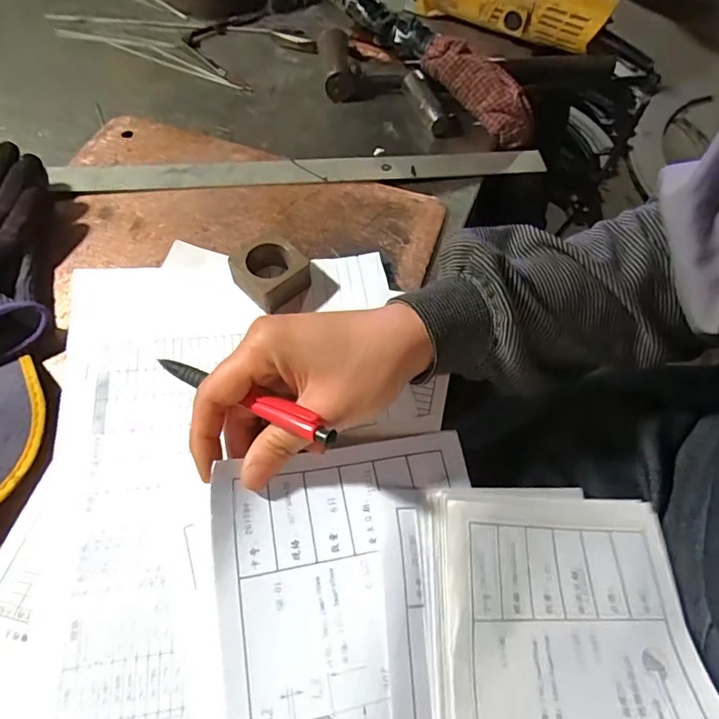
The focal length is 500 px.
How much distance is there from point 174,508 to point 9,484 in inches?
3.53

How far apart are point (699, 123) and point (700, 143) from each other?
5.7 centimetres

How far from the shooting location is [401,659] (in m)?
0.238

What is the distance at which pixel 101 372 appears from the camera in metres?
0.305

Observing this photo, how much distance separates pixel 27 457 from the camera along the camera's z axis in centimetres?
27.8

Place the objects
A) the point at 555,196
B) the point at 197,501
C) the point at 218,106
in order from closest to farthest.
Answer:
1. the point at 197,501
2. the point at 218,106
3. the point at 555,196

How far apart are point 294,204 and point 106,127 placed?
18.7cm

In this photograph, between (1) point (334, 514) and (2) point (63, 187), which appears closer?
(1) point (334, 514)

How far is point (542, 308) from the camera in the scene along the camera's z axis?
10.47 inches

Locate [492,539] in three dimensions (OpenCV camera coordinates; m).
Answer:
(0.073, 0.098, 0.271)

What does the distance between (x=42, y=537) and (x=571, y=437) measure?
32.9 centimetres

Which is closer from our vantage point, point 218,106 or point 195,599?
point 195,599

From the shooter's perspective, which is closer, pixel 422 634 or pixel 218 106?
pixel 422 634

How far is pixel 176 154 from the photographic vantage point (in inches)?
16.47

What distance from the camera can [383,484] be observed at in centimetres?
27.6

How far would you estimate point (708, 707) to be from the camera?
253mm

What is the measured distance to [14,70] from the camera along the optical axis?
0.480 m

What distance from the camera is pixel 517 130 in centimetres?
43.9

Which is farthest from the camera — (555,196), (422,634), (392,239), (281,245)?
(555,196)

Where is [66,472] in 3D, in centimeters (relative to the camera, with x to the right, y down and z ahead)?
(-16.3, 6.3, 27.5)

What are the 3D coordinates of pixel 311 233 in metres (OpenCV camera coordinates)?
(-0.037, -0.098, 0.386)

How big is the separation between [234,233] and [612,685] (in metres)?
0.371

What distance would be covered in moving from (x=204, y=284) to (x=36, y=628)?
0.705 ft
